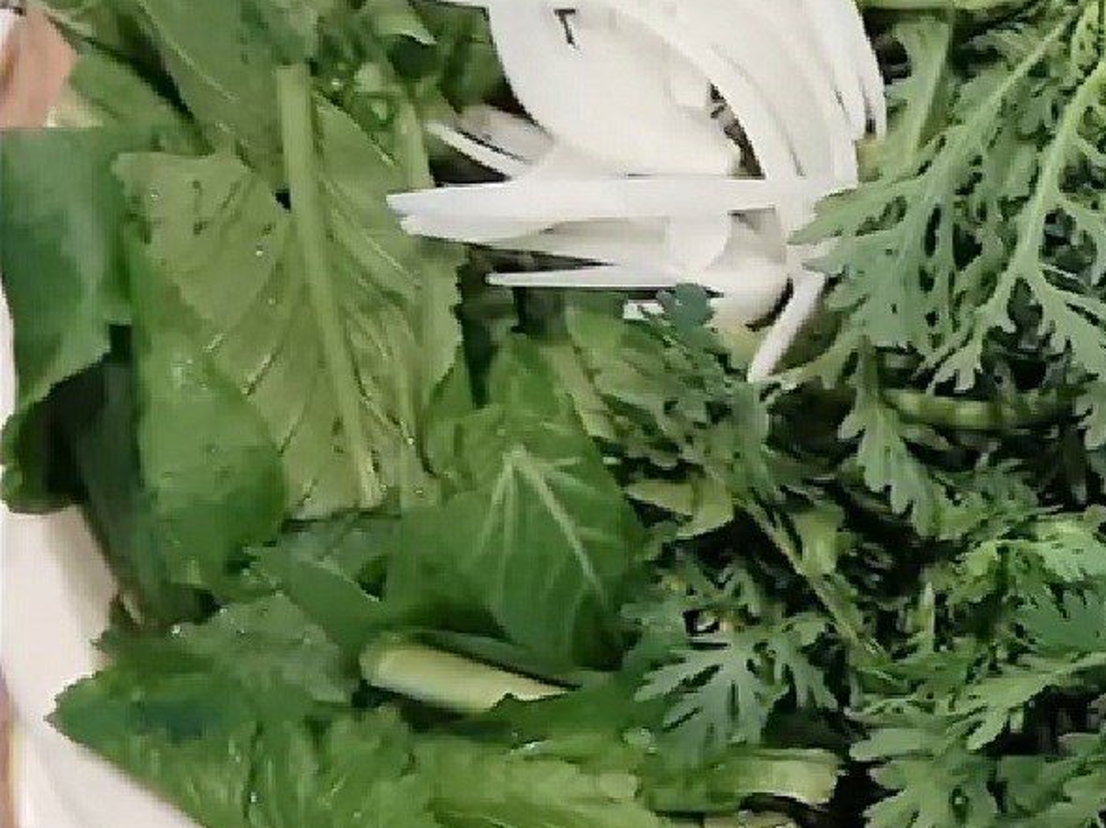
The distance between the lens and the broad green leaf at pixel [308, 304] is 51.2 centimeters.
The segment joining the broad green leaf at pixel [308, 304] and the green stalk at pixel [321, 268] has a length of 0.7 centimeters.
